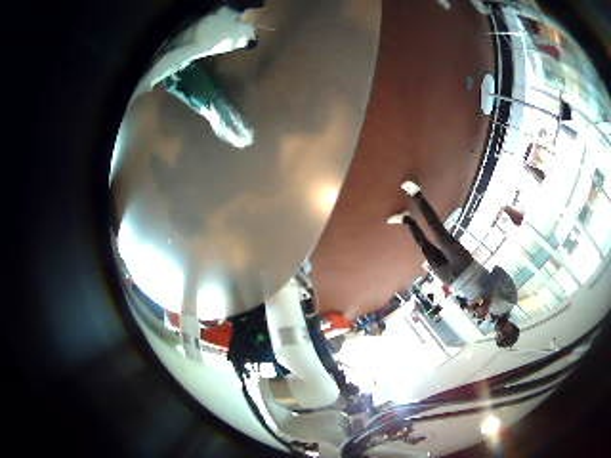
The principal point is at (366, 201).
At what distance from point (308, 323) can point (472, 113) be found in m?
2.480

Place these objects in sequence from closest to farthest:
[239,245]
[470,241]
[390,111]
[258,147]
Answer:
1. [258,147]
2. [239,245]
3. [390,111]
4. [470,241]

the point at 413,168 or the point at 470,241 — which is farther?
the point at 470,241

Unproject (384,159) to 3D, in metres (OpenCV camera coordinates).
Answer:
(0.142, -0.344, 1.127)

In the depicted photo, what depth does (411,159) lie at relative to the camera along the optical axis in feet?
4.152

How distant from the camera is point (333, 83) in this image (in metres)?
0.093

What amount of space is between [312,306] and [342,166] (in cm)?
76.8

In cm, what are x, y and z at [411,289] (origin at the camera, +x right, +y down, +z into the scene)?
(156.9, 309.8, 446.0)

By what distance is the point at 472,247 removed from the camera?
2695 mm

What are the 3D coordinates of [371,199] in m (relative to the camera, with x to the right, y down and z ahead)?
(0.038, -0.022, 1.291)

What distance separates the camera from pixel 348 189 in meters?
1.117

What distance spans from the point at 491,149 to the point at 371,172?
2279 millimetres

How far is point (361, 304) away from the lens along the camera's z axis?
295.3cm

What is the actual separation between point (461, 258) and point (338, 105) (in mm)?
1197

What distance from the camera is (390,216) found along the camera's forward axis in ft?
5.143

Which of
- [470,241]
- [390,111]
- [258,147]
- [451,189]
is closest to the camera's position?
[258,147]

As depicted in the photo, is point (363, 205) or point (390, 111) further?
point (363, 205)

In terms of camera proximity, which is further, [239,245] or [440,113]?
[440,113]

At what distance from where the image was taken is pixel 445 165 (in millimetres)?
1590

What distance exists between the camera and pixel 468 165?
6.294ft

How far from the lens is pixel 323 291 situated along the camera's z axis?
1790 mm

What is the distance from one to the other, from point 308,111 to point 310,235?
0.461 feet

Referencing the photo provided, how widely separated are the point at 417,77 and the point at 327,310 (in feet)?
11.672
